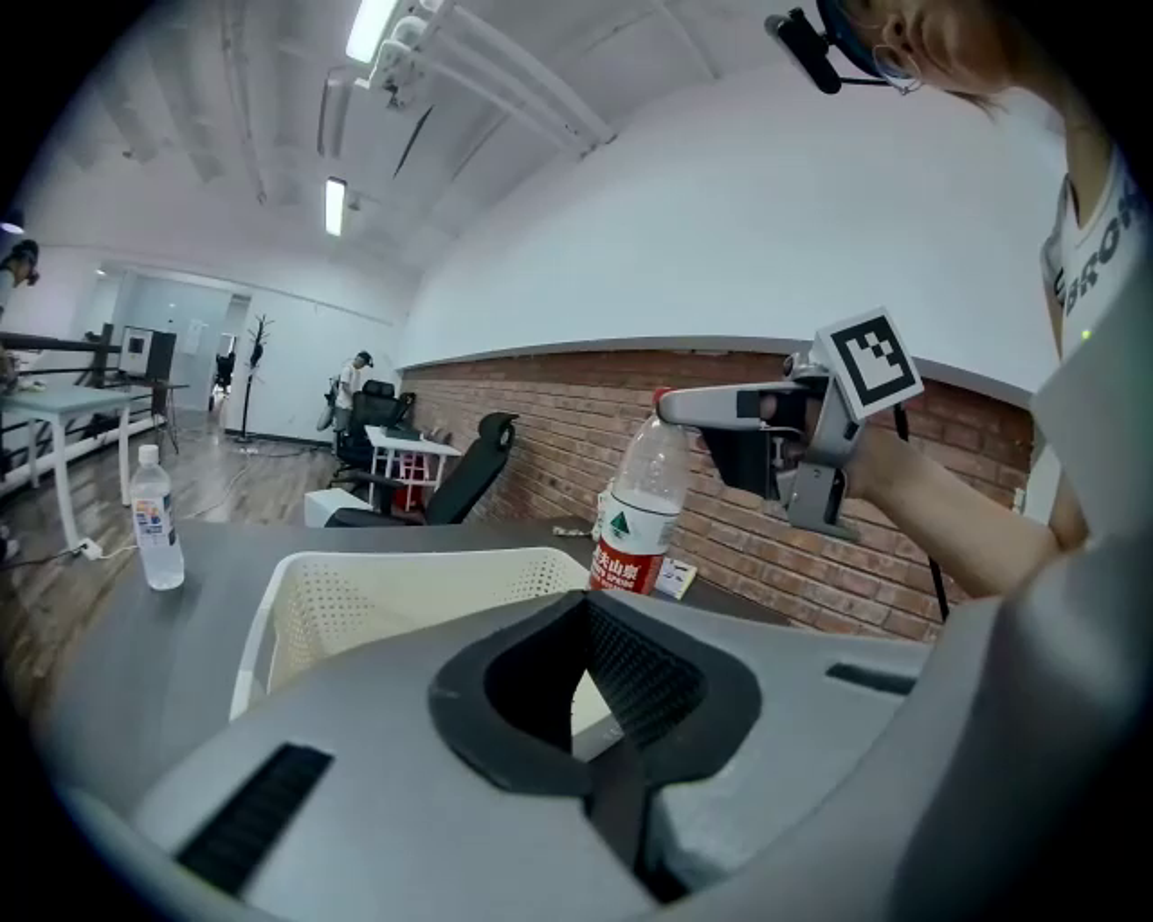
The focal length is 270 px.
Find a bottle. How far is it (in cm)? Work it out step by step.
Location: (651, 485)
Edge pixels: (610, 495), (676, 519)
Apparent span = sqrt((676 - 610)**2 + (519 - 495)**2) = 70 px
Real span ~ 6.1 cm
Distance from the camera = focal length * real span / apparent span = 270 * 6.1 / 70 = 23.5 cm
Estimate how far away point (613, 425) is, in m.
1.027
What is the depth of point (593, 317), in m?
0.960
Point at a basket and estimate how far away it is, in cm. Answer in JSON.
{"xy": [366, 604], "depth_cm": 25.3}
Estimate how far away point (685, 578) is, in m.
0.699
